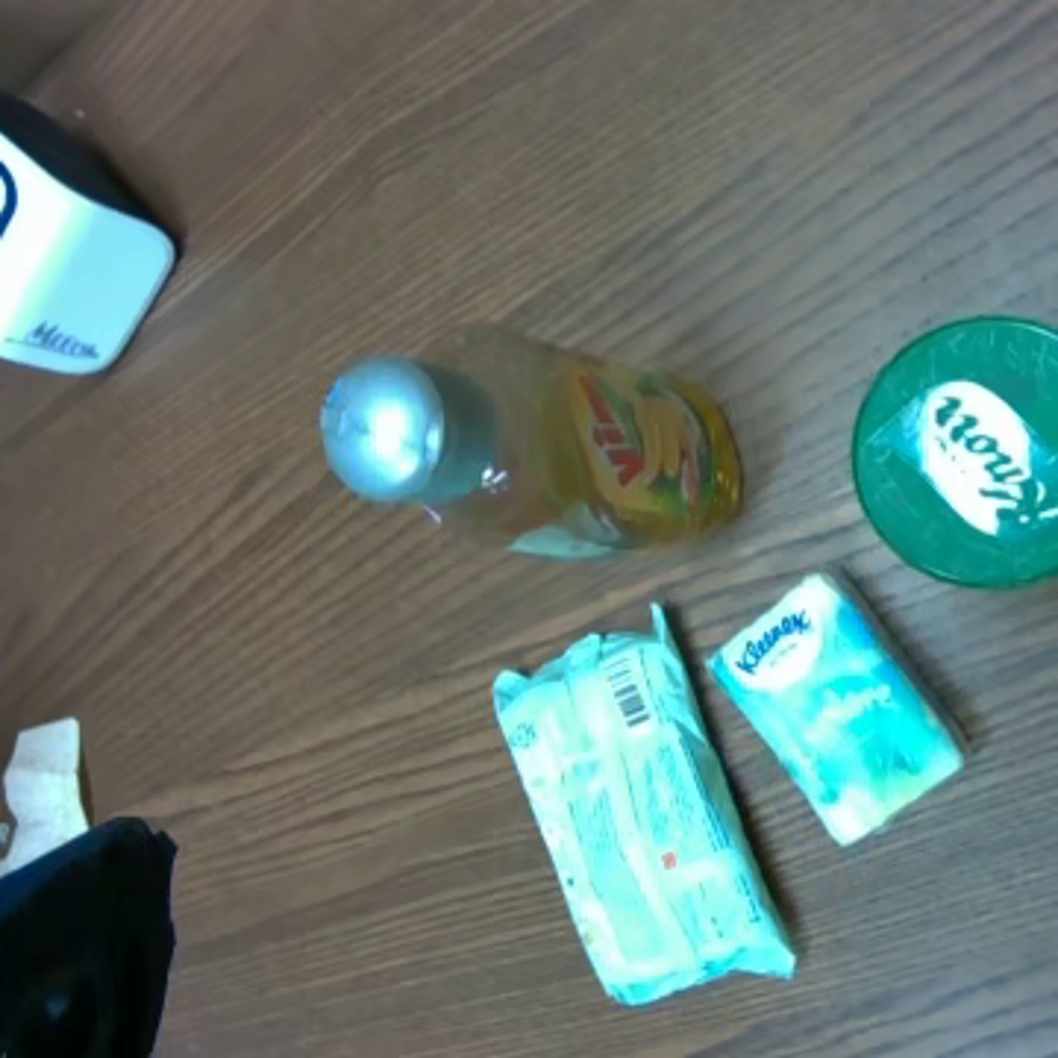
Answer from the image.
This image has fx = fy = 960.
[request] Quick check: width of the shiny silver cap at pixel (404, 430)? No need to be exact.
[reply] 3 cm
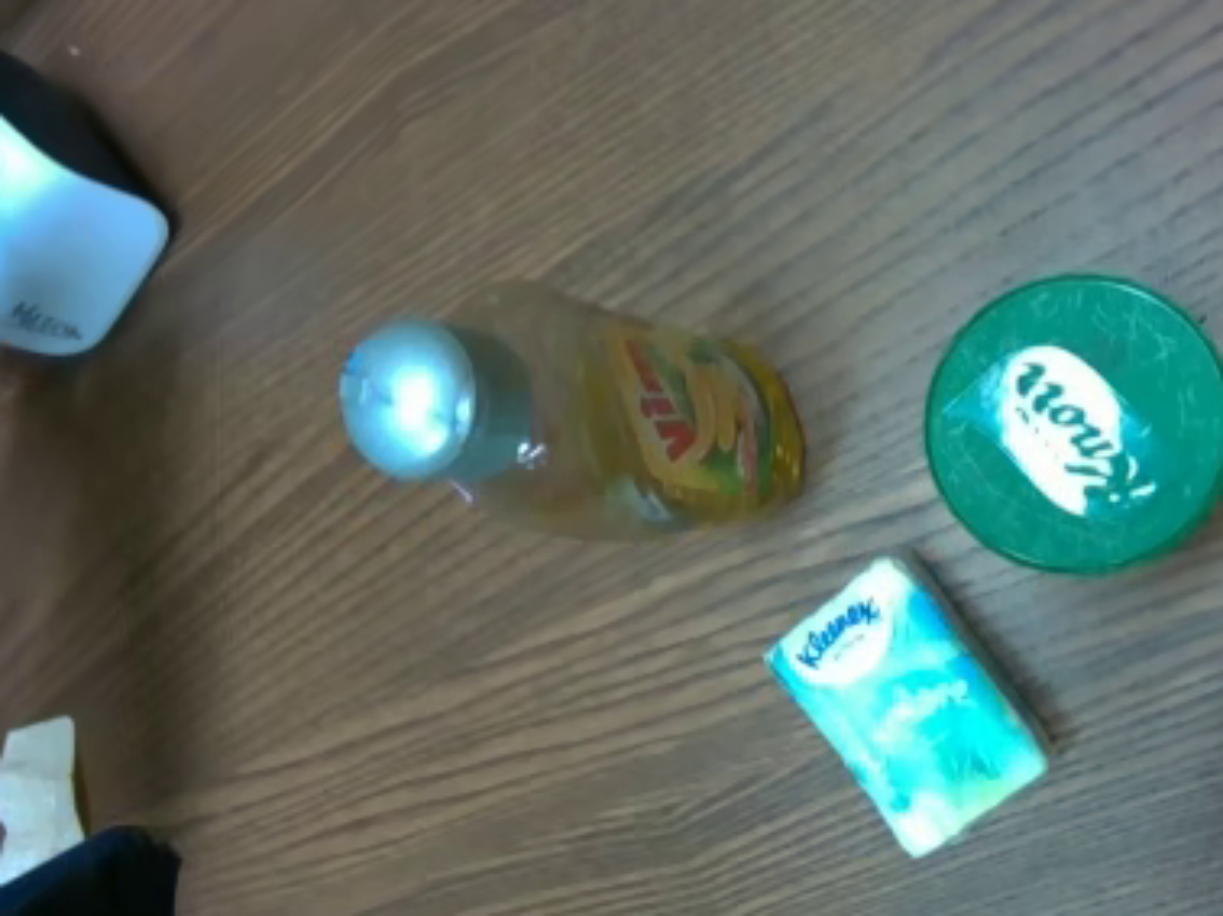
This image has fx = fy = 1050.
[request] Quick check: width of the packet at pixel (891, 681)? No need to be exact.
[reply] 5 cm
